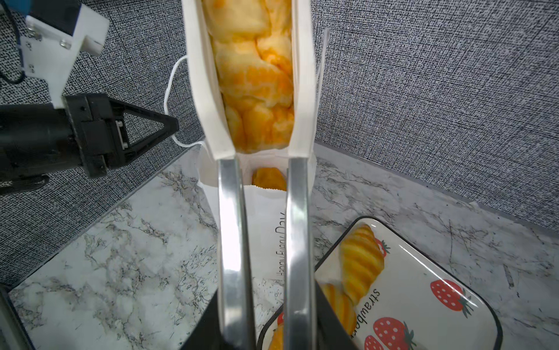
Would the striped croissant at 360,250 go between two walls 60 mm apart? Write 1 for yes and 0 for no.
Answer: 0
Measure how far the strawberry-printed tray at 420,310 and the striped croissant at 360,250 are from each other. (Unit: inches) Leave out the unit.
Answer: 5.4
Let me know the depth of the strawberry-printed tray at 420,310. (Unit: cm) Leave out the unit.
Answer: 35.0
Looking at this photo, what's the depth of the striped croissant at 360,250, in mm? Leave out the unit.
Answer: 371
